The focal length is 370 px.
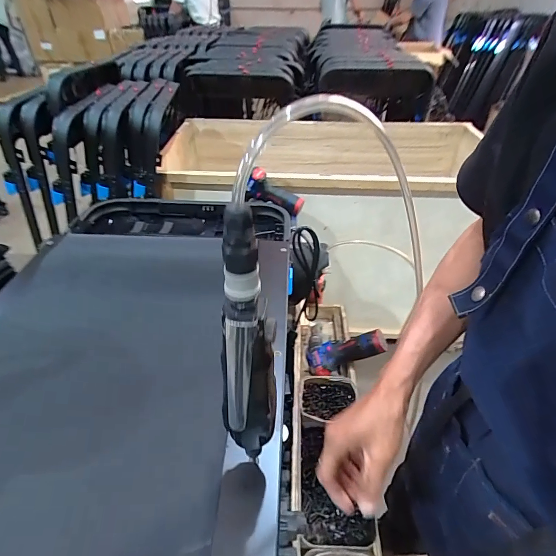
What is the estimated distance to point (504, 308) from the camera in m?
0.312

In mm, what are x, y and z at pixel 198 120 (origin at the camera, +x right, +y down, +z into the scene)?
(-340, -675, 1569)

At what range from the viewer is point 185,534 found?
35.7 centimetres

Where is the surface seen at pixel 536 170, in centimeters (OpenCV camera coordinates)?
(20.2, -8.4, 28.5)

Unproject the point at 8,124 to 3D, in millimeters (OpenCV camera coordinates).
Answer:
(-757, -433, 1027)

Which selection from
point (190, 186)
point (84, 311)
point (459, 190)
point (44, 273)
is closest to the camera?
point (459, 190)

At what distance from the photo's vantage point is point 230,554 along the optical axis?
1.123 feet

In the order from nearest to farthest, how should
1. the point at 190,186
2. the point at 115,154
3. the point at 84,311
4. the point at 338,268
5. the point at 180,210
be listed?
the point at 84,311 → the point at 180,210 → the point at 115,154 → the point at 190,186 → the point at 338,268

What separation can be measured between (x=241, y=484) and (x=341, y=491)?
0.375 feet

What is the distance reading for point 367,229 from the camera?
1.309 m

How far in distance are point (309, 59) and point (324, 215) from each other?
4.671 feet

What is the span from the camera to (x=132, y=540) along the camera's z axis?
35.5 centimetres

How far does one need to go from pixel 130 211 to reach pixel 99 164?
31.8cm

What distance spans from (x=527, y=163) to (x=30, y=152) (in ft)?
4.111

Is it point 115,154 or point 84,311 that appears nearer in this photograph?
point 84,311

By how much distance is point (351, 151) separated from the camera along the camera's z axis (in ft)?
5.765

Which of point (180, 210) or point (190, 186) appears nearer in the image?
point (180, 210)

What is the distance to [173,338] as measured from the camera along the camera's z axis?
525 millimetres

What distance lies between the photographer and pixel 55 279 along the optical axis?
62.6 cm

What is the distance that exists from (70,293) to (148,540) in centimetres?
38.2

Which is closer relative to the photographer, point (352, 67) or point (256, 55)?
point (352, 67)

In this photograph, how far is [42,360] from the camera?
19.68 inches
